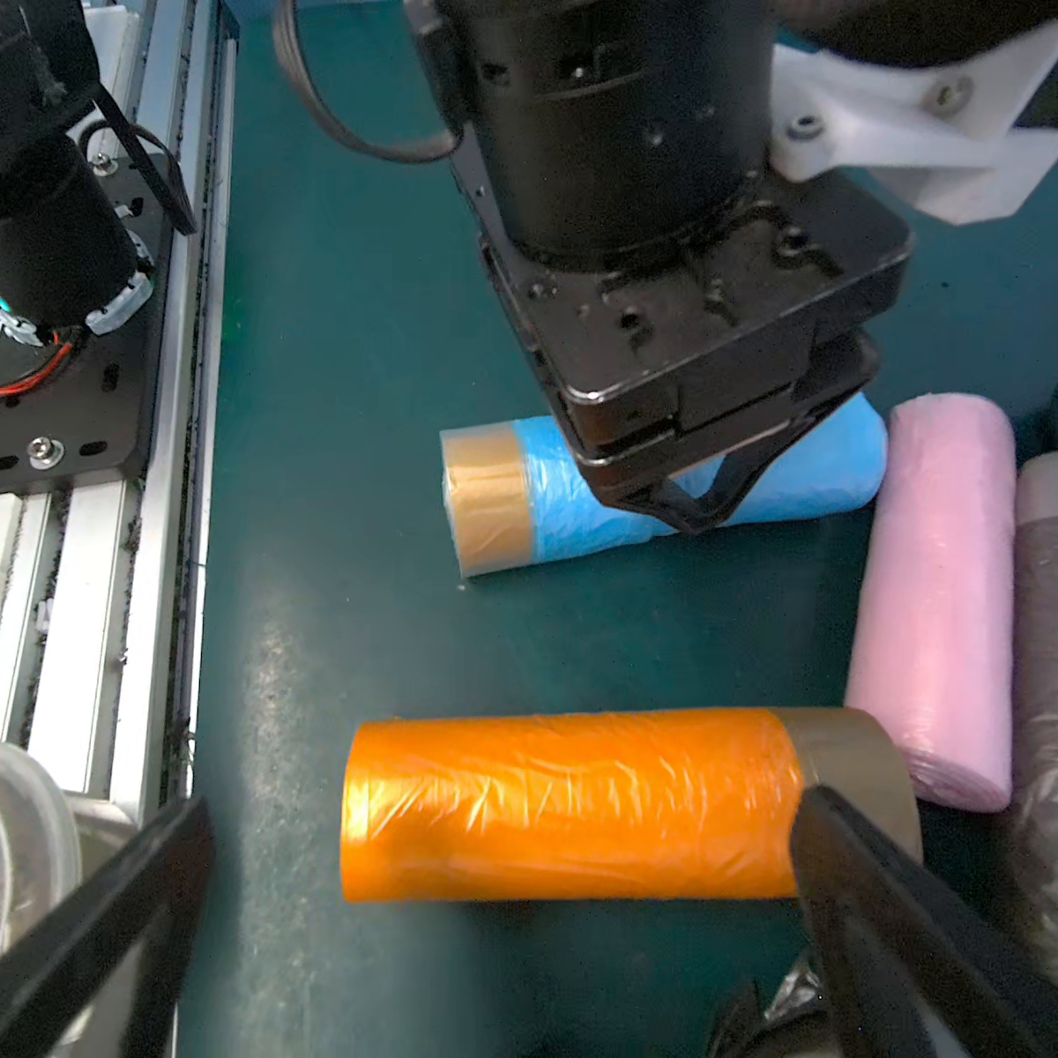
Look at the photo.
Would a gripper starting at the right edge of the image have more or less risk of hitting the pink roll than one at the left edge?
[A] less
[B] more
[B] more

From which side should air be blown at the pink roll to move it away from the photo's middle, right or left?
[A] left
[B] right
[A] left

